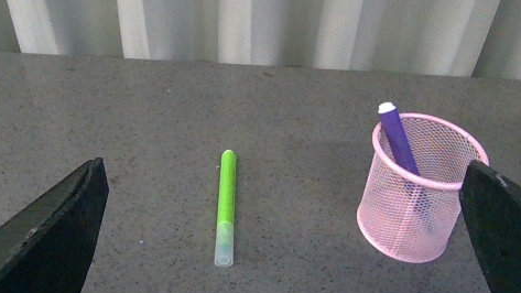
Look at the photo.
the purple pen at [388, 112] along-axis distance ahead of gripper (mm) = 229
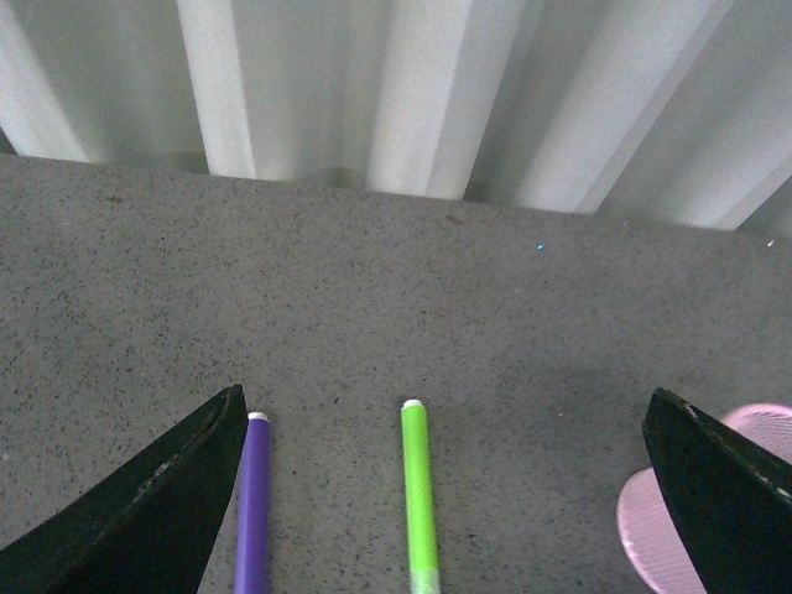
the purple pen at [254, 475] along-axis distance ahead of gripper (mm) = 112
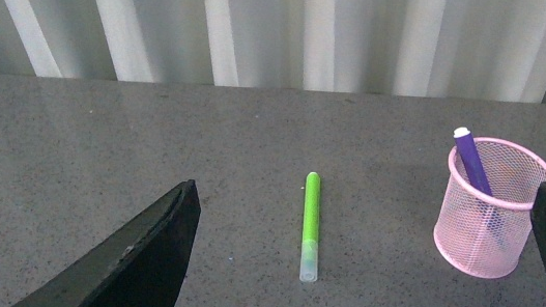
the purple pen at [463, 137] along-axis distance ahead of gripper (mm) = 229
